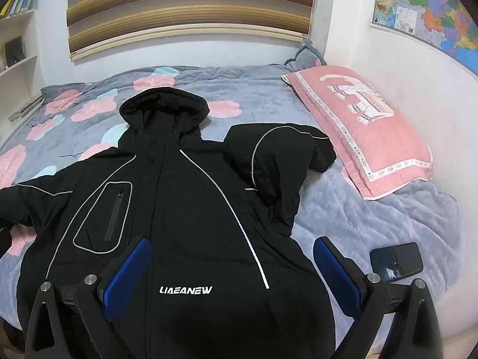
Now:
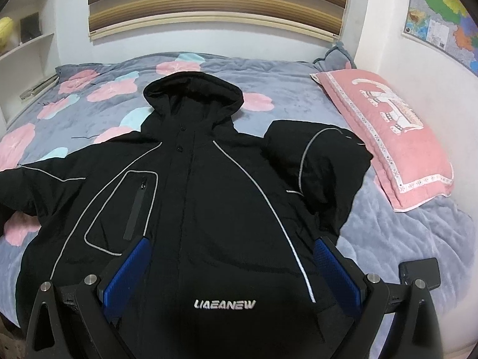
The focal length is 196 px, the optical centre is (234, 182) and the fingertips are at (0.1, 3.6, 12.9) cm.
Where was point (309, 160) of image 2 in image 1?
[257, 158]
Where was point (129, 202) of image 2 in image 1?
[109, 209]
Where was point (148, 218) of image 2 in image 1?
[124, 222]
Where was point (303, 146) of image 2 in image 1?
[252, 146]
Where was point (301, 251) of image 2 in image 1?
[257, 242]
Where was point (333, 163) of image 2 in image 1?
[277, 159]
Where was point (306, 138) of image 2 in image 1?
[256, 139]
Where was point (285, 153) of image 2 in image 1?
[239, 155]
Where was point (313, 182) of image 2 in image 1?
[263, 179]
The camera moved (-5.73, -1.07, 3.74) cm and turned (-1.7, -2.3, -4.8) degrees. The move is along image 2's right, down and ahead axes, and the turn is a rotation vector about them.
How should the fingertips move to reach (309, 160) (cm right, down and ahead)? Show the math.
Match in image 1: (257, 158)
Lens distortion: too large to triangulate
Estimated depth ≈ 28.0 cm
Right of the camera ≈ 11.3 cm
Down from the camera ≈ -3.4 cm
From the fingertips = (right, down, depth) - fingertips = (11.3, -3.4, 28.0) - (0.1, 3.6, 12.9) = (11.2, -7.0, 15.1) cm
Between the fingers? no
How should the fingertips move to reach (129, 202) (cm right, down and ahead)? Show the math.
Match in image 1: (109, 209)
Lens distortion: too large to triangulate
Estimated depth ≈ 29.6 cm
Right of the camera ≈ -17.9 cm
Down from the camera ≈ 3.3 cm
From the fingertips = (right, down, depth) - fingertips = (-17.9, 3.3, 29.6) - (0.1, 3.6, 12.9) = (-18.0, -0.3, 16.7) cm
Between the fingers? no
